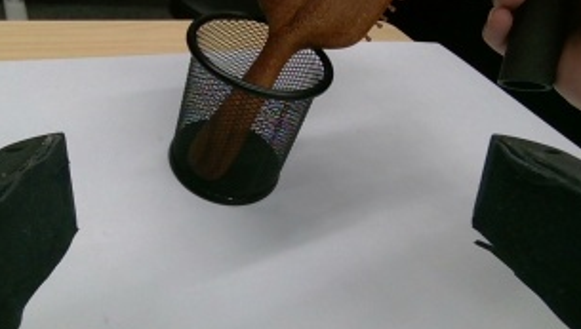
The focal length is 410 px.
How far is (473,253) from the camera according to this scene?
32.9 cm

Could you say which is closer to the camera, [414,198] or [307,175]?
[307,175]

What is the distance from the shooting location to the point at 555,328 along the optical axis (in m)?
0.305

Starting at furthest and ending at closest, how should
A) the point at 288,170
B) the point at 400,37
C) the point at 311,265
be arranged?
the point at 400,37 > the point at 288,170 > the point at 311,265

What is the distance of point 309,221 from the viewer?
292mm

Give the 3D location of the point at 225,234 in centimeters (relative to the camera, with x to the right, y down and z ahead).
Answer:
(-4.1, 4.4, 25.9)

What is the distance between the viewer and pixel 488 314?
0.956 ft

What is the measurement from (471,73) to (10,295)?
0.619 m

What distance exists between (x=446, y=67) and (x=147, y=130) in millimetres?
429

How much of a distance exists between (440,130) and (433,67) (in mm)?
149

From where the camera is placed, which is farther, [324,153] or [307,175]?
[324,153]

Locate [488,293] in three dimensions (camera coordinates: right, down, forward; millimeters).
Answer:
(136, 90, 305)

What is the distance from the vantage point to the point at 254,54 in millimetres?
276

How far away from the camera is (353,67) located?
1.575ft

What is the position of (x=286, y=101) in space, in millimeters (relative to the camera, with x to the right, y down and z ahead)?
(-3, -34, 220)

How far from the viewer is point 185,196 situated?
0.269 metres

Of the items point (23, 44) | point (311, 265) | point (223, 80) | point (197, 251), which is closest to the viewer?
point (223, 80)

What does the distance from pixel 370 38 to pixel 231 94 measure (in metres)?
0.405

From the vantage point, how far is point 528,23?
0.746 feet

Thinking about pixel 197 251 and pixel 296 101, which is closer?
pixel 296 101

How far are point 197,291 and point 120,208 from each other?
0.231ft

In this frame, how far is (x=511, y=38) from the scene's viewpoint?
0.233 metres

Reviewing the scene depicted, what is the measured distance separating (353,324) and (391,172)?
0.504 ft
